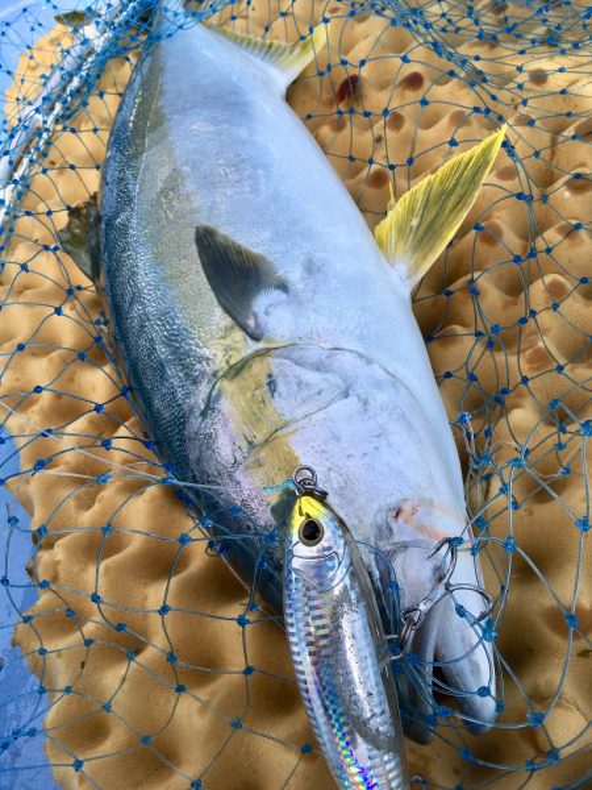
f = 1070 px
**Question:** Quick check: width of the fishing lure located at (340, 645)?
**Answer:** 41 mm

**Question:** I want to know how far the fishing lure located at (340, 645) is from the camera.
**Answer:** 456 mm

